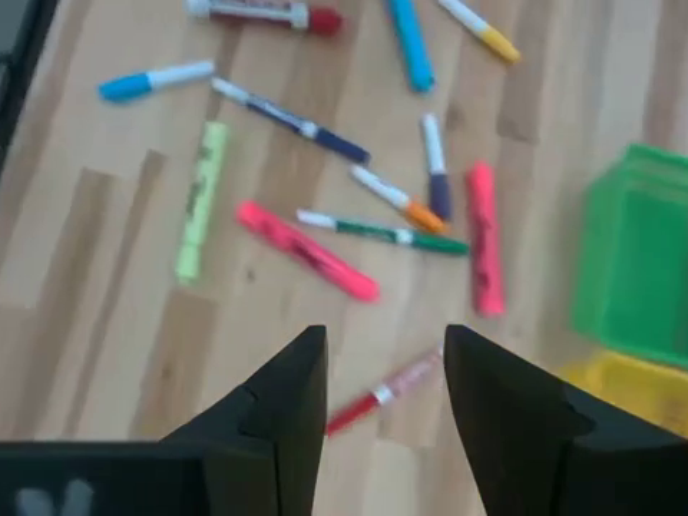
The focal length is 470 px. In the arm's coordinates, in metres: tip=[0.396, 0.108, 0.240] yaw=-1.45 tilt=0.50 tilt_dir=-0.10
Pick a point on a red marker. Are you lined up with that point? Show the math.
Red marker: pixel (381, 390)
Going straight down, the gripper lands at: (316, 324)
Offset right in the picture ≈ 0.049 m
Offset up in the picture ≈ -0.049 m
Picture right, in the arm's axes = (cos(yaw), sin(yaw)) = (cos(-1.45), sin(-1.45)) = (0.121, -0.993)
Picture up, in the arm's axes = (-sin(yaw), cos(yaw)) = (0.993, 0.121)
Move = offset right * picture right + offset up * picture up = 0.049 * (0.121, -0.993) + (-0.049) * (0.993, 0.121) = (-0.043, -0.055) m
Target = tip + move = (0.396, 0.108) + (-0.043, -0.055) = (0.353, 0.053) m
Distance to move = sqrt((-0.043)^2 + (-0.055)^2) = 0.070 m
Lined up (within 0.02 m)? 0.070 >= 0.02, so no
